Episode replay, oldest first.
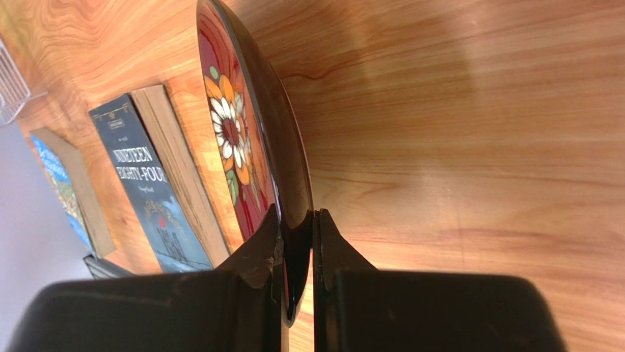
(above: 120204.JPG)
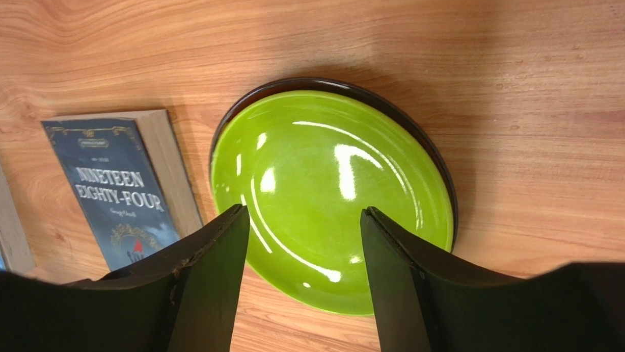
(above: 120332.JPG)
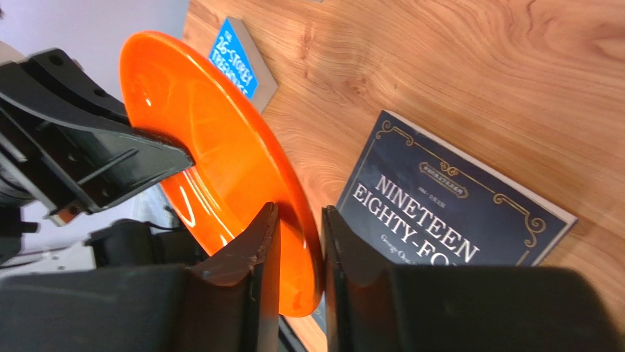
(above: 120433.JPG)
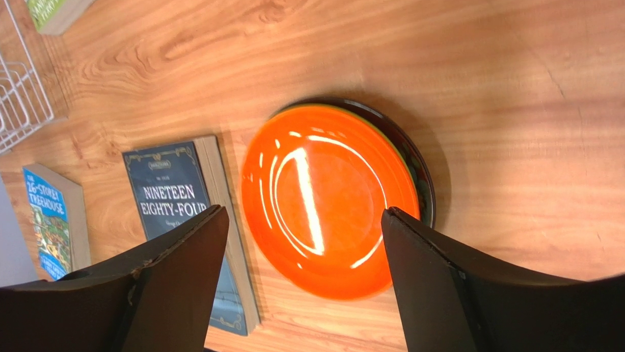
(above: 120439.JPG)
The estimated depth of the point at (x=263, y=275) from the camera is 0.34 m.
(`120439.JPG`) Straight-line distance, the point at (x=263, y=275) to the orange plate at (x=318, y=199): 0.13 m.
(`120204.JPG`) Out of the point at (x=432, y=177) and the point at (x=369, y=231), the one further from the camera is the point at (x=369, y=231).
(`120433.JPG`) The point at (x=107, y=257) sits 0.42 m from the camera.
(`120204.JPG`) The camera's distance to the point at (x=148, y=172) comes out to 0.29 m.
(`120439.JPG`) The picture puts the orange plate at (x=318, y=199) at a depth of 0.25 m.
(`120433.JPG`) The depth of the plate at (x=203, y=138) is 0.17 m.
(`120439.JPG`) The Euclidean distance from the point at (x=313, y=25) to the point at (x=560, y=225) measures 0.21 m.
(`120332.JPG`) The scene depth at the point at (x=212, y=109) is 0.22 m.
